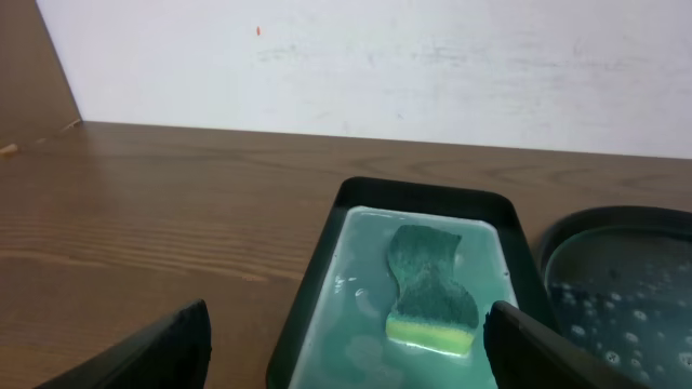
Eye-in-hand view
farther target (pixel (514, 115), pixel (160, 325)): pixel (514, 115)
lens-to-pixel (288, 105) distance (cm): 58.8
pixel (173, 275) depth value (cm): 32.3
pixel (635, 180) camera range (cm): 50.7
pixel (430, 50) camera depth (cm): 52.2
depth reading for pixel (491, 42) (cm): 51.1
